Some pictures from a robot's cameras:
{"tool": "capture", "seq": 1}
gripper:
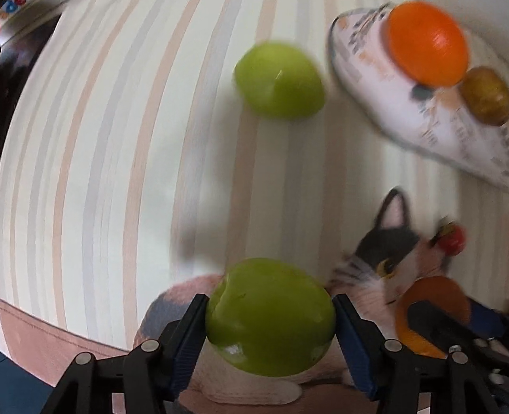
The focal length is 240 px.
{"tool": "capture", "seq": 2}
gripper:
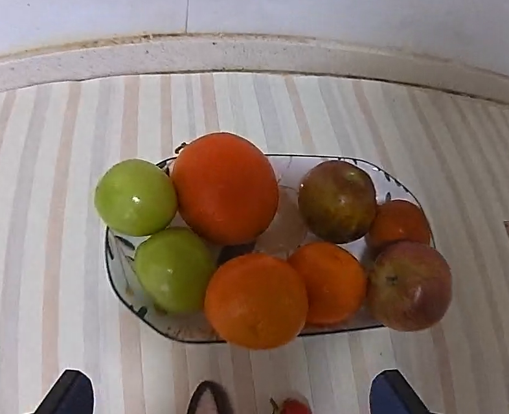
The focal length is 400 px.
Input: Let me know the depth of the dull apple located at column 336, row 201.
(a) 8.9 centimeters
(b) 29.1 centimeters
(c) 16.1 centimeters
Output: b
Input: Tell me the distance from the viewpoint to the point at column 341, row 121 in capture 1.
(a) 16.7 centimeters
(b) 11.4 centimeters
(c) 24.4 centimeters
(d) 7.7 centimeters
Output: a
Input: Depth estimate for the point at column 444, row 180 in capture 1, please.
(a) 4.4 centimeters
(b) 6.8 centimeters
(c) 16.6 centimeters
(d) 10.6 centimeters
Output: c
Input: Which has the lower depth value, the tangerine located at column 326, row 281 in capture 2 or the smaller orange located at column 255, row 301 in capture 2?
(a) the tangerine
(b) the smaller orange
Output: b
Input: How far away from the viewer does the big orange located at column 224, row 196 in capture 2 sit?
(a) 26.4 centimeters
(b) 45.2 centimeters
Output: a
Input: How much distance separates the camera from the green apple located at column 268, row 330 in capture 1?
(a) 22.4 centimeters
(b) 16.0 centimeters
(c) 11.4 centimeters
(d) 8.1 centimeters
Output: d
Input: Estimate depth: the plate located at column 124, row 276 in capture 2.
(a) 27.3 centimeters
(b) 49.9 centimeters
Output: a
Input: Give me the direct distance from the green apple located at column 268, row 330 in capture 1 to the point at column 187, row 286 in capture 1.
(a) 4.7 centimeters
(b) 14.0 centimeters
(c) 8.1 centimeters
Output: c
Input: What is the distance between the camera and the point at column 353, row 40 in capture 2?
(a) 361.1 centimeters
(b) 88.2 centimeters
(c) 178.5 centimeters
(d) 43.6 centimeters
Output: d
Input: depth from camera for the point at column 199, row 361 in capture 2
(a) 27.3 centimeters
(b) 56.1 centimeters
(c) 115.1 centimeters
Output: a
